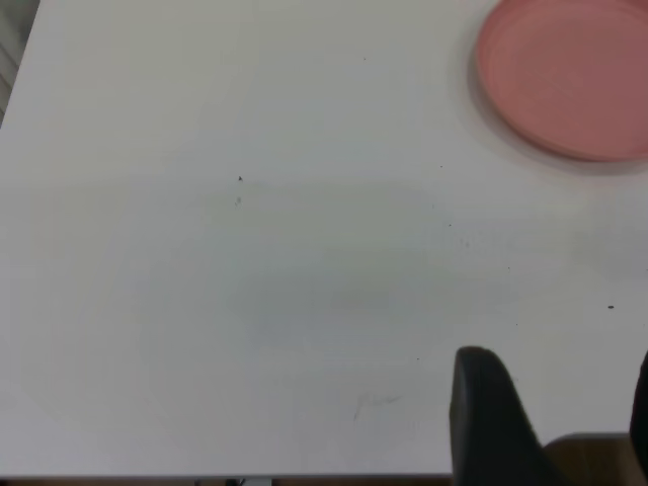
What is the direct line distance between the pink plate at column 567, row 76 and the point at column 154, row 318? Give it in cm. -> Best guess: 39.7 centimetres.
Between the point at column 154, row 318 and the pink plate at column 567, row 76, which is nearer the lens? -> Going with the point at column 154, row 318.
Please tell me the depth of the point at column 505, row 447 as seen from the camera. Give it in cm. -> It's roughly 9.0 centimetres from the lens.
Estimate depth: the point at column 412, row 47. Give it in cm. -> About 55.9 centimetres.
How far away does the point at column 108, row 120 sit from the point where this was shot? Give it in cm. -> Maybe 53.8 centimetres.
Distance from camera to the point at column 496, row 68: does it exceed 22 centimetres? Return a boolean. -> True
